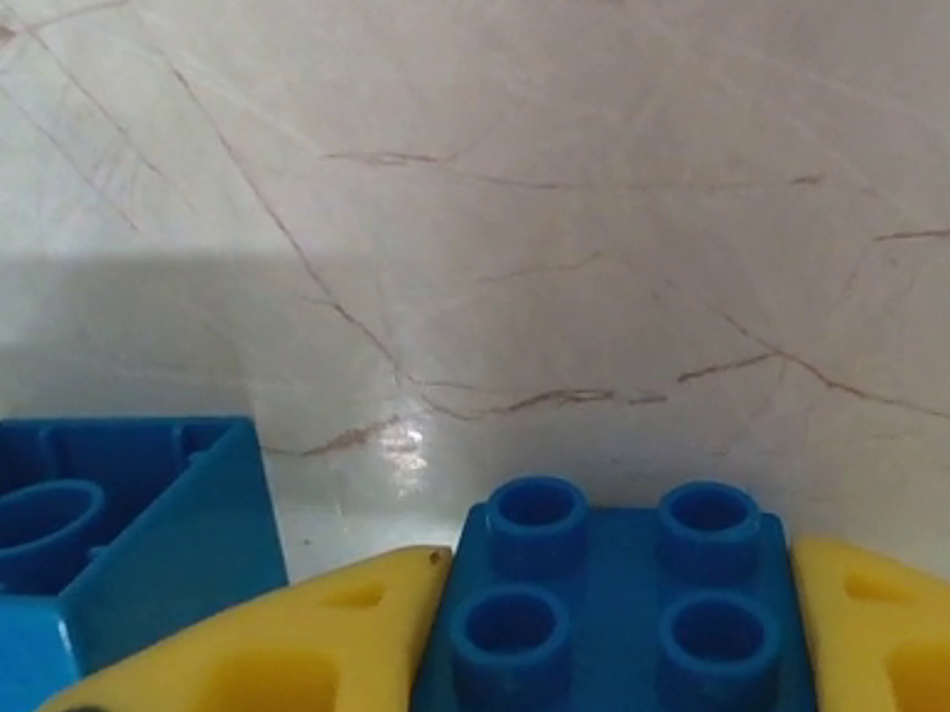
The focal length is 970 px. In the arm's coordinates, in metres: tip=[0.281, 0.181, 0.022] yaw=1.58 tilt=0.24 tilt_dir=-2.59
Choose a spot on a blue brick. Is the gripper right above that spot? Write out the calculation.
Blue brick: pixel (614, 639)
Going straight down, the gripper lands at: (612, 600)
Offset right in the image ~ 0.002 m
Offset up in the image ~ 0.007 m, ignoring height (the point only appears below the landing spot because of the viewpoint)
Image right, in the arm's axes = (cos(yaw), sin(yaw)) = (cos(1.58), sin(1.58)) = (-0.009, 1.000)
Image up, in the arm's axes = (-sin(yaw), cos(yaw)) = (-1.000, -0.009)
Move = offset right * image right + offset up * image up = 0.002 * (-0.009, 1.000) + 0.007 * (-1.000, -0.009) = (-0.007, 0.002) m
Goal = tip + move = (0.281, 0.181) + (-0.007, 0.002) = (0.274, 0.183) m
Length of the move = sqrt((-0.007)**2 + 0.002**2) = 0.007 m
Lined up (within 0.02 m)? 0.007 < 0.02, so yes
